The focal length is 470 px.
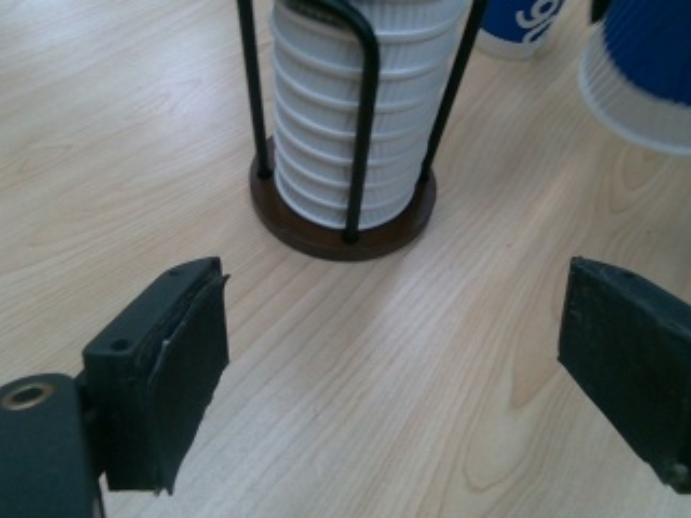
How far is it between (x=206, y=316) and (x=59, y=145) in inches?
10.01

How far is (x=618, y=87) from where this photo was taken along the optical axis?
18.2 centimetres

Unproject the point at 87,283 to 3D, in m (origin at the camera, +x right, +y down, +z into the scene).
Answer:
(-0.125, 0.012, 0.226)

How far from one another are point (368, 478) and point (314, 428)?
0.03m

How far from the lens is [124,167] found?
272mm

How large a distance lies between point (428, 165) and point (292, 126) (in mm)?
89

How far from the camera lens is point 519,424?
0.675ft

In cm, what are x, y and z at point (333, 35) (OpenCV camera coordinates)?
(-0.4, -7.9, 16.5)

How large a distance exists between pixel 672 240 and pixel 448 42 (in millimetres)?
201

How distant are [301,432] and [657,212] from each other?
258 mm

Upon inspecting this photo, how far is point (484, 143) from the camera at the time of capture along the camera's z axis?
31.8 cm

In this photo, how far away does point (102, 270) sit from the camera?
0.756 ft

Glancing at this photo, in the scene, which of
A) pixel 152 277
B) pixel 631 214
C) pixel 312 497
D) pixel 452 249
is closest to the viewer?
pixel 312 497

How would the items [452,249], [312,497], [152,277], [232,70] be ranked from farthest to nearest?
[232,70], [452,249], [152,277], [312,497]

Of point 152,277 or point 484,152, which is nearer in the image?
point 152,277

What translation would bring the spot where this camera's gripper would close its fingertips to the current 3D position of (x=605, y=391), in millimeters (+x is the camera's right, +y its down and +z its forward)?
(39, 17, -28)

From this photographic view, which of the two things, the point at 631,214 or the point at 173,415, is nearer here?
the point at 173,415

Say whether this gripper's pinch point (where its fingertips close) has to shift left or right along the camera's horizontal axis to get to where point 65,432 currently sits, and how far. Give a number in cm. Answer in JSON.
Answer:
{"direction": "left", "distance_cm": 4.2}

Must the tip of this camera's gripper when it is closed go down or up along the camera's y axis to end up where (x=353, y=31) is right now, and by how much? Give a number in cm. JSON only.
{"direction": "up", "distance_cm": 8.3}

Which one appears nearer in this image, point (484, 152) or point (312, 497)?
point (312, 497)

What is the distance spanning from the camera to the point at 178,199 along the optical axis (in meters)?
0.26

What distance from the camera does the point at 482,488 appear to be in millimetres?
189

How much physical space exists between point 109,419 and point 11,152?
10.82 inches

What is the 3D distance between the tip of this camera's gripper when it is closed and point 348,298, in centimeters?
12.2

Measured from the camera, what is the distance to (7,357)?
7.92 inches

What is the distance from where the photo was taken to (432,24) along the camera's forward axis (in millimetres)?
167

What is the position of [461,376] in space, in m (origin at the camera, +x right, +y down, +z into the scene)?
(0.053, 0.054, 0.216)
